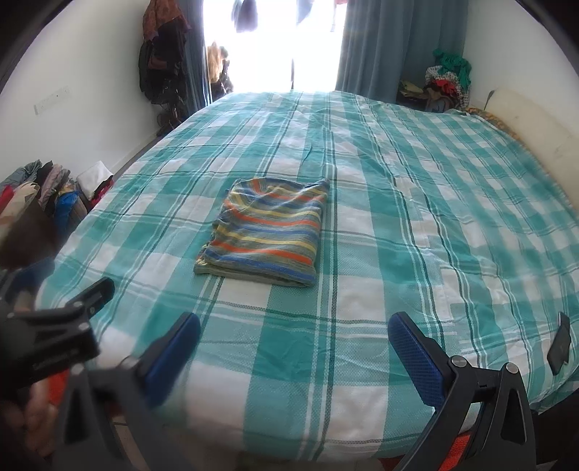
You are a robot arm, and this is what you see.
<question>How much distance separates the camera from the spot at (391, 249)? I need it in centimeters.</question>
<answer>38.5 cm.</answer>
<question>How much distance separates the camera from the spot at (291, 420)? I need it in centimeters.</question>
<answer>20.2 cm.</answer>
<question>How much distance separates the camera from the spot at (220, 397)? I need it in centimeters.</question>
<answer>21.2 cm.</answer>
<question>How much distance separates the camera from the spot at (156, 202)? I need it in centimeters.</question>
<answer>47.0 cm.</answer>
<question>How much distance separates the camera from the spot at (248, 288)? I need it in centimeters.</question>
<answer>32.2 cm.</answer>
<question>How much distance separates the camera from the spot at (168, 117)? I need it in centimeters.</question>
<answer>186.1 cm.</answer>
